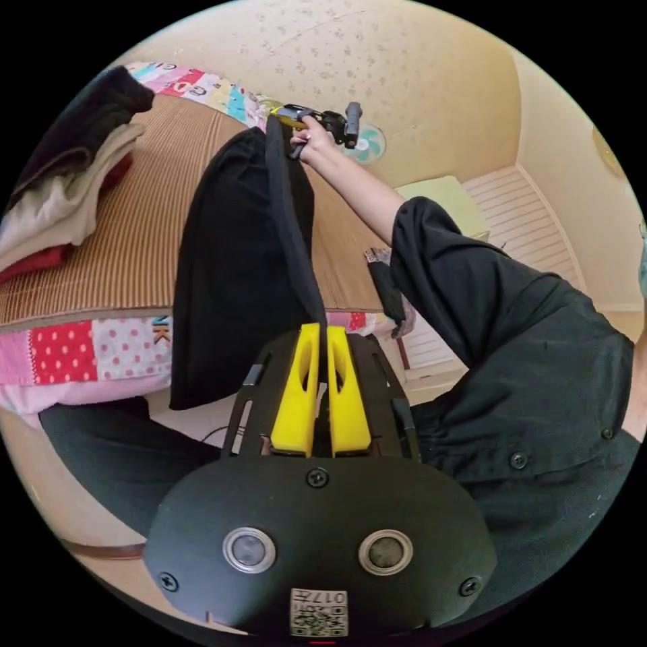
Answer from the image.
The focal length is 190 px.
Which of the two, point x=389, y=488 or point x=469, y=213, is further from the camera? Point x=469, y=213
If I'm looking through this camera, how far away is point x=372, y=483? 1.7 in
Is point x=387, y=451 more distant from the camera than 4 in? No
I need to know: is point x=384, y=257 nearer the camera than point x=364, y=403 is? No
distance from point x=387, y=451 to point x=371, y=387? 1.2 in
Along the viewing direction, how far away is point x=371, y=387? 3.2 in
